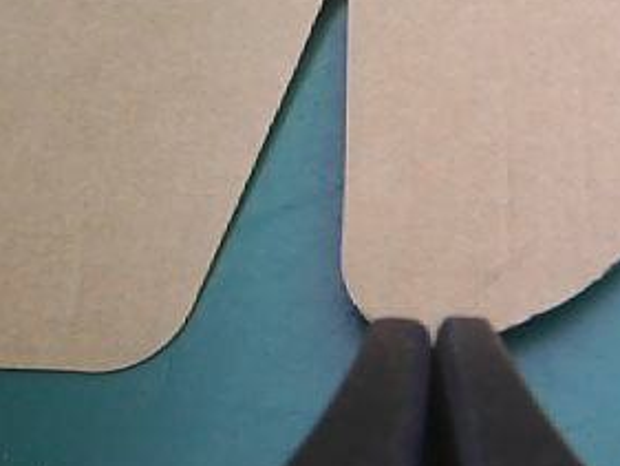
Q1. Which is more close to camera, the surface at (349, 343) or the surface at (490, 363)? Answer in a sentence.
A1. From the camera's viewpoint, the closer of the surface at (349, 343) and the surface at (490, 363) is the surface at (490, 363).

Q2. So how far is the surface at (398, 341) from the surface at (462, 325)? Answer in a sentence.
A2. Measured in 3D, the distance from the surface at (398, 341) to the surface at (462, 325) is 0.9 cm.

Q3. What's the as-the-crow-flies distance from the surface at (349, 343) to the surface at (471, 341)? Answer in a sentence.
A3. From the surface at (349, 343) to the surface at (471, 341) it is 7.4 cm.

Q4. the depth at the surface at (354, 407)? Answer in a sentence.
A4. The surface at (354, 407) is at a depth of 9.9 cm.

